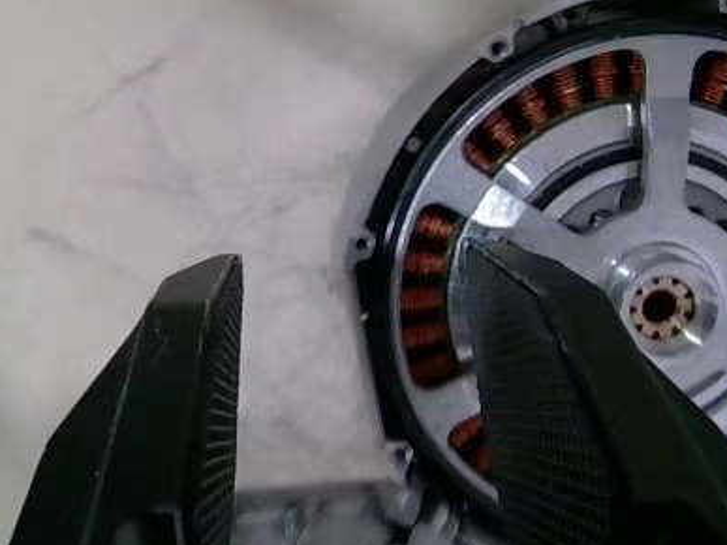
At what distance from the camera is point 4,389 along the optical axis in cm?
16.6

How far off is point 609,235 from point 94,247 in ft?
0.342

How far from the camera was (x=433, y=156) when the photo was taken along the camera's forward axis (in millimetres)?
132

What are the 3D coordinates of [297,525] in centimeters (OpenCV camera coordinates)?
(-1.4, 5.1, 15.3)

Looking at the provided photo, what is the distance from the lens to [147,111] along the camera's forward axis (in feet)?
0.499

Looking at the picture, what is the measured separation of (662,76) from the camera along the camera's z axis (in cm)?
12.6

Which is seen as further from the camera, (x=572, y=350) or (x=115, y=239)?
(x=115, y=239)

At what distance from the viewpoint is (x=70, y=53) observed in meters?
0.150

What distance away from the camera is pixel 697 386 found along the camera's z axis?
140mm

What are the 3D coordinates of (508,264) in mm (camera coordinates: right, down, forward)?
(17, -1, 90)

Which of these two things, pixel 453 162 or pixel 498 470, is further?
pixel 453 162

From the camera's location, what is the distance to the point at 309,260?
0.156m

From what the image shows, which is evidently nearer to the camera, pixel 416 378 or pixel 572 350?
pixel 572 350

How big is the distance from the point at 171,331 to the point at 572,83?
8.7cm

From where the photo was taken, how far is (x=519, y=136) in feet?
0.430

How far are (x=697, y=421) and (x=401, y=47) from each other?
0.100 metres

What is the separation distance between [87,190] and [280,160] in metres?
0.043
